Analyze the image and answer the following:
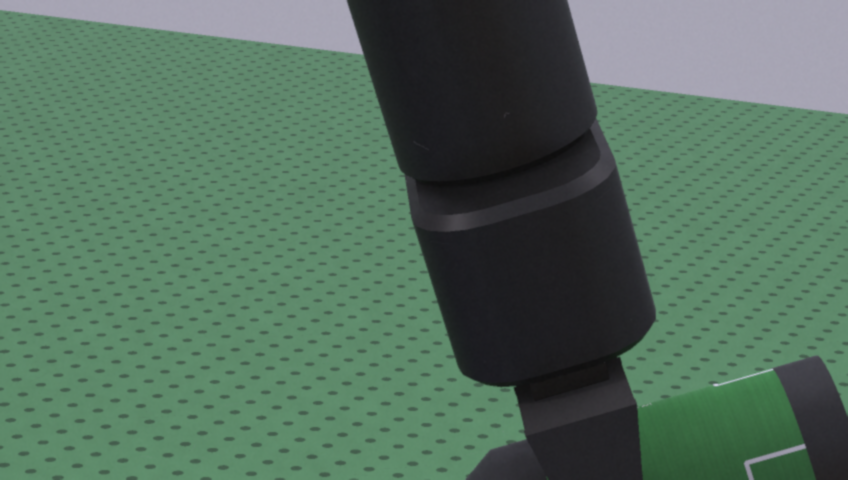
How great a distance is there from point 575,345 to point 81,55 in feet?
15.982

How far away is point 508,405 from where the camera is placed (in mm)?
3129

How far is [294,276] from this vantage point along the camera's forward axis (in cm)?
368.9

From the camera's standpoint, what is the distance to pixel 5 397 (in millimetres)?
3130

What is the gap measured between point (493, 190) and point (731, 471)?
0.396 ft

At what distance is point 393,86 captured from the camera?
59.3cm

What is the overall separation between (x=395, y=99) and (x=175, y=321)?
114.01 inches

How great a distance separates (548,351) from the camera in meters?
0.590

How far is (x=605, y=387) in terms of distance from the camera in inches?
23.42

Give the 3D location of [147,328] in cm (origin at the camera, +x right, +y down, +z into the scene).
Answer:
(-45.0, 14.4, 342.4)

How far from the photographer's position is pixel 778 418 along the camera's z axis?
0.640m

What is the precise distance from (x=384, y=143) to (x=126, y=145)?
1.822 feet

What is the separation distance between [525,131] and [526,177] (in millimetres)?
13

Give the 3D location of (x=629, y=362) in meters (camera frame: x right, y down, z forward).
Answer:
(0.323, 0.193, 3.308)

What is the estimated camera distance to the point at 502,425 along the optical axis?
3054 millimetres

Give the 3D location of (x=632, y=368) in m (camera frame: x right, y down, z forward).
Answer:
(0.326, 0.201, 3.283)

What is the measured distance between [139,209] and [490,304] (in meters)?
3.525

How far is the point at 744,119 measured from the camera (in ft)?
15.792
